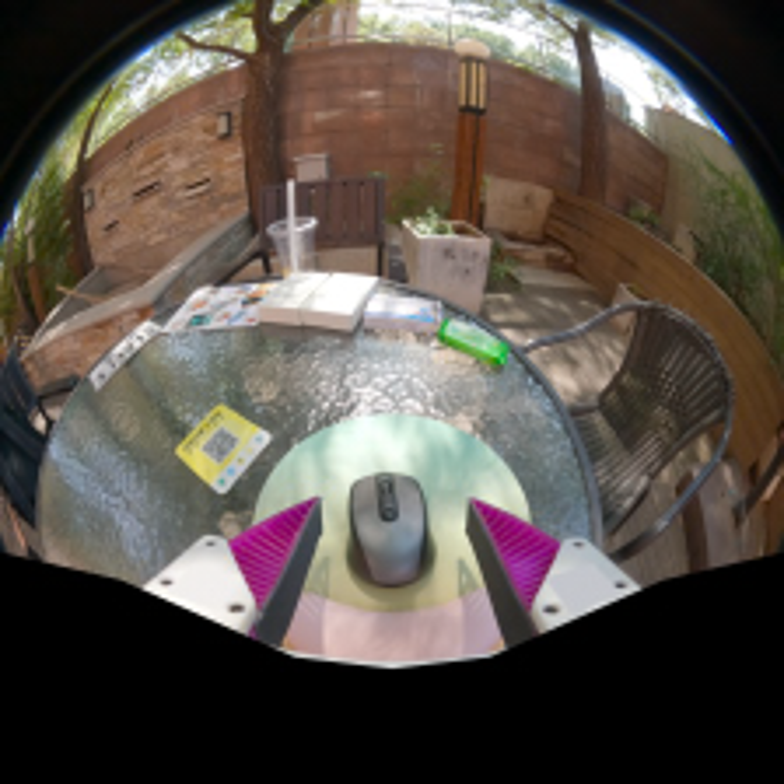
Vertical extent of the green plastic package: 1.7 cm
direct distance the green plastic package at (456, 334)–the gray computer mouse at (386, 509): 25.6 cm
